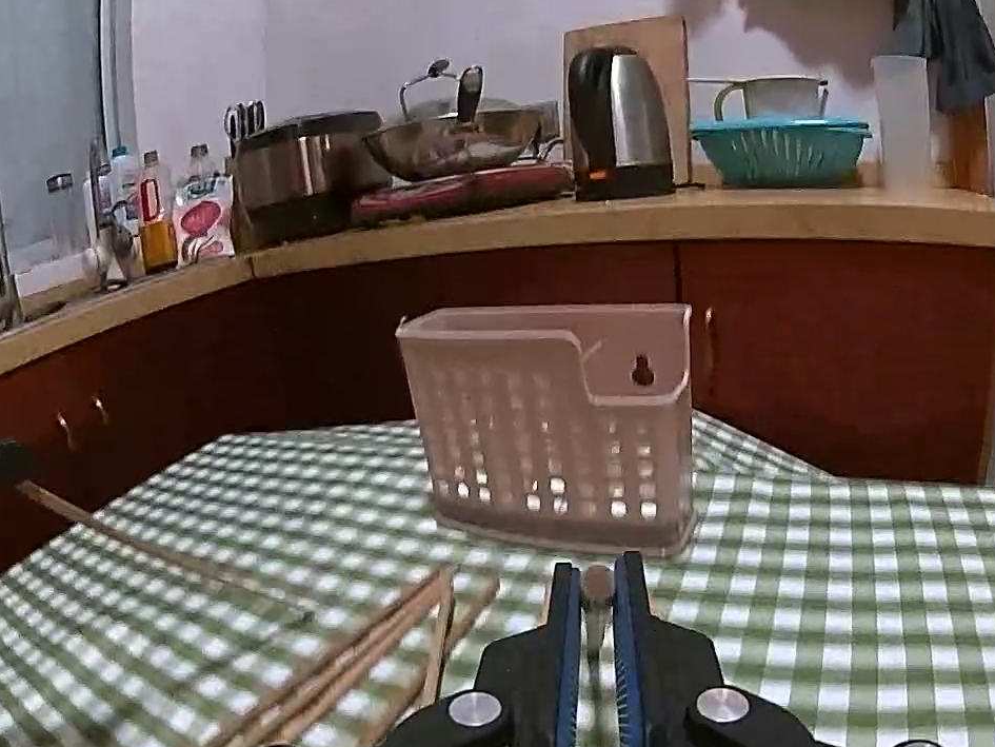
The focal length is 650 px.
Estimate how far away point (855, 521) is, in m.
0.41
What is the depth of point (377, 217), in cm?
96.8
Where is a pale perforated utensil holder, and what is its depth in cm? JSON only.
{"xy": [556, 417], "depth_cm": 38.1}
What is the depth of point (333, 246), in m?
0.87
